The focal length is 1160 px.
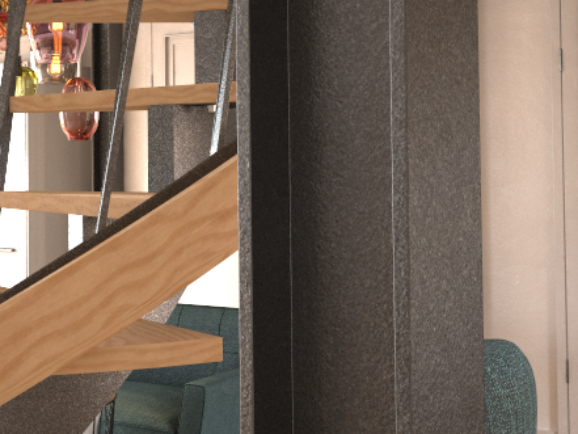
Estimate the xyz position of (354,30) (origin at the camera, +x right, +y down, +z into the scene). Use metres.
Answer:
(0.05, -0.14, 0.87)

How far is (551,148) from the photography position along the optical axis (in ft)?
18.7

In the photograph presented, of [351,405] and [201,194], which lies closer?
[351,405]

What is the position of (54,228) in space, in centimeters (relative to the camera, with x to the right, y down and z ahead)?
(-141, 7, 690)

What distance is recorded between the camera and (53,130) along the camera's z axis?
6.87 meters

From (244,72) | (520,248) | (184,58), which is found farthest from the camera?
(184,58)

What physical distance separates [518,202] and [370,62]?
16.6 ft

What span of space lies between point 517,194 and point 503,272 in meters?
0.39

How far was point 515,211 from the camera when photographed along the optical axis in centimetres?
581

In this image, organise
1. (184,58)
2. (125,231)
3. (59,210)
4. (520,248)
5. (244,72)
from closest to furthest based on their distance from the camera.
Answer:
(244,72) < (125,231) < (59,210) < (520,248) < (184,58)

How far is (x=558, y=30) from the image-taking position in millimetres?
5623

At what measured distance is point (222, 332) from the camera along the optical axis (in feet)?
16.3

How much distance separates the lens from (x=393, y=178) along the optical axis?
0.80 meters

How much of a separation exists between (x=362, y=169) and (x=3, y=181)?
80.1 inches

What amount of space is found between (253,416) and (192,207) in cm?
104

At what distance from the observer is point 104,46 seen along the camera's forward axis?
6.98 metres

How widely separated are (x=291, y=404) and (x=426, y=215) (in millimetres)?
197

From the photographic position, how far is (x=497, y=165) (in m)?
5.85

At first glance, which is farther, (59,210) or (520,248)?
(520,248)

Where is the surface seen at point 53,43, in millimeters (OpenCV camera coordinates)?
(-814, -596, 3932)

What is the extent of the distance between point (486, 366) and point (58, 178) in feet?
15.2

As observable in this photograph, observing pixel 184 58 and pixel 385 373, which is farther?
pixel 184 58

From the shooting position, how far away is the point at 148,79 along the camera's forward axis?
6.89m
